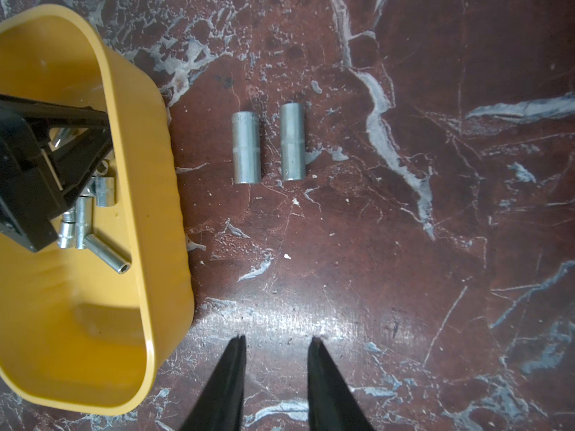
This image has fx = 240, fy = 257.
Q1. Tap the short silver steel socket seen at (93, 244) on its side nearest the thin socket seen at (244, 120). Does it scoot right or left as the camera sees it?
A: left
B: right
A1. A

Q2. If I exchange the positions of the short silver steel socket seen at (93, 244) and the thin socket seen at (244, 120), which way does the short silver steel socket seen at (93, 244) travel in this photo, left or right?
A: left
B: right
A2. B

